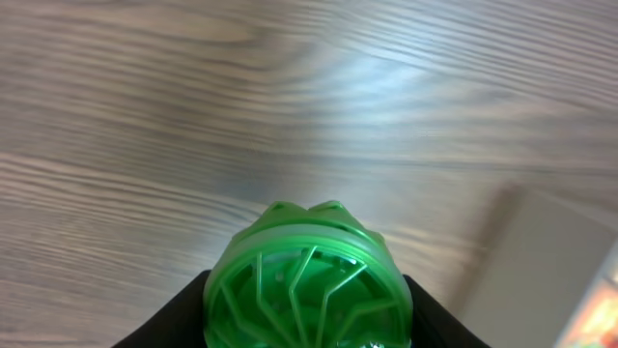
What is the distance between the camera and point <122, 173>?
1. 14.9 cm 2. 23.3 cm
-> 2
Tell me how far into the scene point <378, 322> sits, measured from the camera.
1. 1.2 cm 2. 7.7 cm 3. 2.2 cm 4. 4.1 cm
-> 2
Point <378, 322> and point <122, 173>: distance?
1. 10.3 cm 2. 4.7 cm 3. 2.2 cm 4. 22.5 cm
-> 4
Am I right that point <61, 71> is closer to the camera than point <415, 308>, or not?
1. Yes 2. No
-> 2
